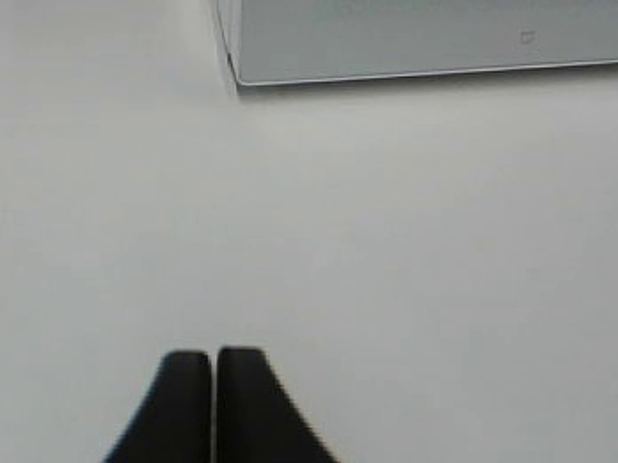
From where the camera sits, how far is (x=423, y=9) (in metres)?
0.506

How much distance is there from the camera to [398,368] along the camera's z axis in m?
0.424

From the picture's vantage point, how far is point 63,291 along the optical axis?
433 millimetres

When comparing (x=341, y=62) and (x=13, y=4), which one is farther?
(x=13, y=4)

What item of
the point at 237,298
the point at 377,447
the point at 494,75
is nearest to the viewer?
the point at 377,447

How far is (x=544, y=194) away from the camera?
50.6 centimetres

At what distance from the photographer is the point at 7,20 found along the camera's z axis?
56.8 centimetres

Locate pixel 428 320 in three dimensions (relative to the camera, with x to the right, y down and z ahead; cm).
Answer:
(5.8, 4.3, 44.4)

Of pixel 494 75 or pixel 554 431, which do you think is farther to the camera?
pixel 494 75

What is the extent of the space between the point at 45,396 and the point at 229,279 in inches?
4.28

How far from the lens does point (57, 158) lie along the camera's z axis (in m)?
0.491

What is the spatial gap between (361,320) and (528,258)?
0.099 m

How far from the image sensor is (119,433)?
38.8 cm

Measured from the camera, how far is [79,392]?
0.398 metres

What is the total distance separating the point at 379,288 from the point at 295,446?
0.363 meters

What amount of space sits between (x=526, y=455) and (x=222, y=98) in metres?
0.267

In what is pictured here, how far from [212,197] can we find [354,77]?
125 millimetres

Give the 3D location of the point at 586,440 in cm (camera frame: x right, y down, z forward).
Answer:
(12.1, 9.1, 41.0)

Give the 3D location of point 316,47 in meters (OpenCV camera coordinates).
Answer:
(0.005, -0.109, 0.514)

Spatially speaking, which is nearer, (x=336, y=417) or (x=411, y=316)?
(x=336, y=417)

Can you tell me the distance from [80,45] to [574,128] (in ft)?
1.022

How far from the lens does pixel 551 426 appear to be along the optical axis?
413mm

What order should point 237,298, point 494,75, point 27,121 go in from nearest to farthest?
1. point 237,298
2. point 27,121
3. point 494,75
